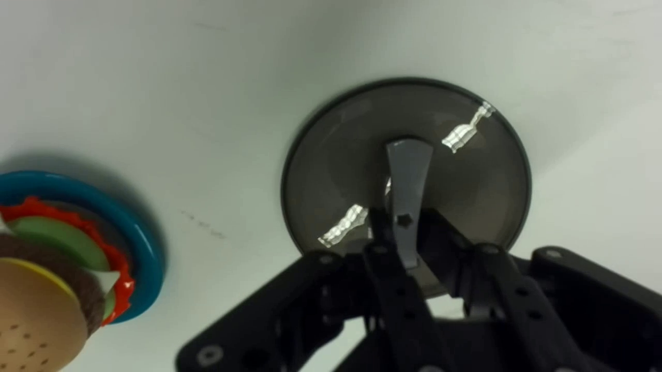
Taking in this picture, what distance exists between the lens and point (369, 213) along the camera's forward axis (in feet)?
0.544

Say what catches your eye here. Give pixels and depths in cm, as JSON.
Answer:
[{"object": "blue plate", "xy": [150, 259], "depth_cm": 19.1}, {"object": "lid", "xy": [341, 160], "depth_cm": 16.8}]

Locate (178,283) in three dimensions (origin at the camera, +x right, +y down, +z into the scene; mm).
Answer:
(-86, 53, 212)

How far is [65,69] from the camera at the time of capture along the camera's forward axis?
0.166 metres

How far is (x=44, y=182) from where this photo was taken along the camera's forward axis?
176 millimetres

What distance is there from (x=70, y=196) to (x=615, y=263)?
10.36 inches

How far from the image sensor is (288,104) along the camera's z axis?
16.4 cm

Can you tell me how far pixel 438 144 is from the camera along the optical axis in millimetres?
161

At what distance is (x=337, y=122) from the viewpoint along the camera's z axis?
16.2 centimetres

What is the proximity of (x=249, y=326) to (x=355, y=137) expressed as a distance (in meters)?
0.095

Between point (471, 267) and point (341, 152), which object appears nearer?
point (471, 267)

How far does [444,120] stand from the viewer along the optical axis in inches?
6.16

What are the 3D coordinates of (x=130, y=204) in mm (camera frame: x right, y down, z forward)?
(-103, 9, 193)

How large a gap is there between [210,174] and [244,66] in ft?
0.178

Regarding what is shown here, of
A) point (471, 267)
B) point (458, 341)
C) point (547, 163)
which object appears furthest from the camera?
point (547, 163)

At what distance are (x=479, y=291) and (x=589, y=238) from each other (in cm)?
11.2

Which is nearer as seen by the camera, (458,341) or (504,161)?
(458,341)

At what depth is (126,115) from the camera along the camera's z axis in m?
0.173
